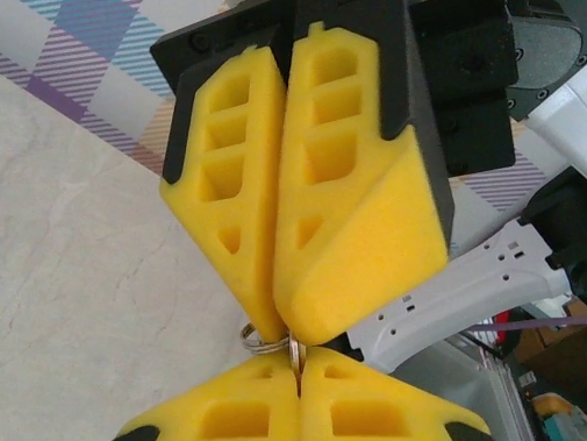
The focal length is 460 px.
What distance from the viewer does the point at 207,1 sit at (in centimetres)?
58.7

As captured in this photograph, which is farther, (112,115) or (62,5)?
(112,115)

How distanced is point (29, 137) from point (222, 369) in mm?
370

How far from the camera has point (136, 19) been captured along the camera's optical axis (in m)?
0.61

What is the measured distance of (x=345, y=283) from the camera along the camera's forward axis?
0.254ft

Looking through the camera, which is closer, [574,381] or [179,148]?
[179,148]

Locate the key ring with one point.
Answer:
(259, 340)

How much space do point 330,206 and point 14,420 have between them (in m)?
0.40

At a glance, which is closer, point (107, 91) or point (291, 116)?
point (291, 116)

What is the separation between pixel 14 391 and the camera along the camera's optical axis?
37.8 centimetres

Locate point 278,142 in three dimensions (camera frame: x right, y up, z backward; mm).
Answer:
(-3, 17, -98)

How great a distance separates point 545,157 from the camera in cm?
67.9

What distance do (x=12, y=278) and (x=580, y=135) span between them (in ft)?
1.58

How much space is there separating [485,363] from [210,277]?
1.998 ft

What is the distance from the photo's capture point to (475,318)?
40.8 cm

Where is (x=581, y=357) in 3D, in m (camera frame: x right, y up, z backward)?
(1.747, -0.830, -2.766)

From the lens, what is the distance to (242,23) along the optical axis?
0.406 ft

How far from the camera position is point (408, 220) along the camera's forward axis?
80mm
